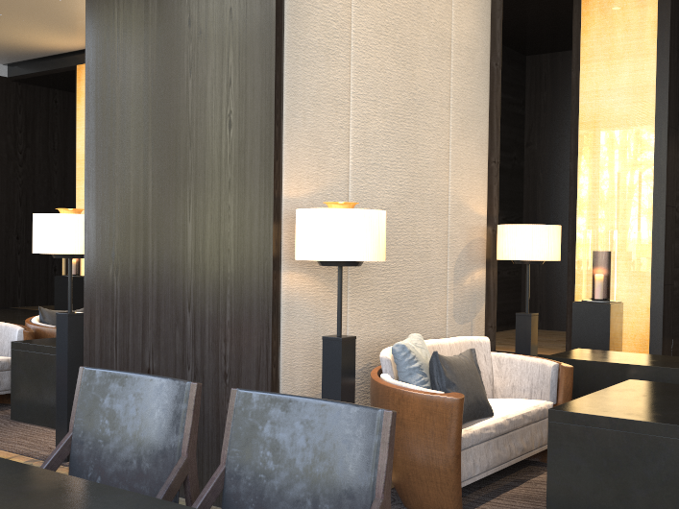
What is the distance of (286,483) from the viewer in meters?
1.90

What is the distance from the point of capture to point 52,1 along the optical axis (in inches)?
456

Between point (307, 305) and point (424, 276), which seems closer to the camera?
point (307, 305)

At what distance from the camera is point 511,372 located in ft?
15.5

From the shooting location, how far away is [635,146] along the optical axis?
8.88m

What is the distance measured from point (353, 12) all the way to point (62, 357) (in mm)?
2352

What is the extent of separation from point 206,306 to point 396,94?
148 cm

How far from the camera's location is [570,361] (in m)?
5.04

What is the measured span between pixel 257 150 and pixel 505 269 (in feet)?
30.1

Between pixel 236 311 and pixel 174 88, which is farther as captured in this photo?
pixel 174 88

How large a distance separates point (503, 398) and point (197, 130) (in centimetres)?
221

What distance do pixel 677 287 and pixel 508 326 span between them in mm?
3582

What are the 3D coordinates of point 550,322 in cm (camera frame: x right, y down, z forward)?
(315, 101, 1252)

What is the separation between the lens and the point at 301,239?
136 inches

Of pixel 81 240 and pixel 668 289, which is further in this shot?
pixel 668 289

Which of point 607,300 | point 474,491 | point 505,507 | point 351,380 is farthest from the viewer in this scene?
point 607,300

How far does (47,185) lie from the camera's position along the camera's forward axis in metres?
16.5

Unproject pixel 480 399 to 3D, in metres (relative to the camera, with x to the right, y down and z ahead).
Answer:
(0.67, 0.69, 4.00)

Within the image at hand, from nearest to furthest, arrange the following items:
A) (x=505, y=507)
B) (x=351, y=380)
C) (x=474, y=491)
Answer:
(x=351, y=380), (x=505, y=507), (x=474, y=491)

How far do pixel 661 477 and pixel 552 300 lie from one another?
957 centimetres

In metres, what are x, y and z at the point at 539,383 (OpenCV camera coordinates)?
(1.11, 0.71, 4.64)

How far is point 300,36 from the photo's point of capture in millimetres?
3769

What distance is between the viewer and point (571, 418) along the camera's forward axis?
335 centimetres
